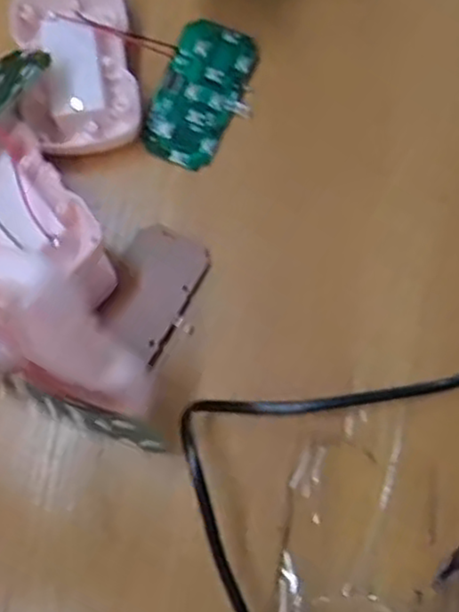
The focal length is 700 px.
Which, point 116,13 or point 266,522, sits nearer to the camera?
point 266,522

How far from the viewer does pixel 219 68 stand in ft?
1.166

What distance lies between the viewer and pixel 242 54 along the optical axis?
0.354 metres

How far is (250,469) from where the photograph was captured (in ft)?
1.030

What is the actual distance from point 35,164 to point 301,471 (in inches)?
7.15

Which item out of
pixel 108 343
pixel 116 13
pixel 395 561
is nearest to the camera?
pixel 108 343

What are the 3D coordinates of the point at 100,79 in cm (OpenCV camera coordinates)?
(-6.3, -11.1, 35.5)

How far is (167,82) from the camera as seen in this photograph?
355mm

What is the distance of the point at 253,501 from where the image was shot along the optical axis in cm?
31.0

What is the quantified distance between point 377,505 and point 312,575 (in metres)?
0.041

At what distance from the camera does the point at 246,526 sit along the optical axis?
1.007ft

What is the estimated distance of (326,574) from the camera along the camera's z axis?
0.299 meters

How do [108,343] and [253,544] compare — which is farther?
[253,544]

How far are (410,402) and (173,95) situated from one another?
0.188 metres

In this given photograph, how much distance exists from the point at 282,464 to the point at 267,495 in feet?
0.048

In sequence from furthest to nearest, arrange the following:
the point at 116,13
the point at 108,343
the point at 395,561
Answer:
the point at 116,13 > the point at 395,561 > the point at 108,343

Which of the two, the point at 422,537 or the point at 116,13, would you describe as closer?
the point at 422,537

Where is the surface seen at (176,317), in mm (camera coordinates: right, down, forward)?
(-24, 5, 328)

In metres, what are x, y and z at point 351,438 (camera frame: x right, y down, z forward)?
(0.055, 0.059, 0.310)

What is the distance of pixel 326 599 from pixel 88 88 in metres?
0.263

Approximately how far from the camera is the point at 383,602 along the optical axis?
0.292 meters

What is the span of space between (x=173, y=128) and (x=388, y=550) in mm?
222

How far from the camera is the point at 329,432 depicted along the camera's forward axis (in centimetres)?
31.5
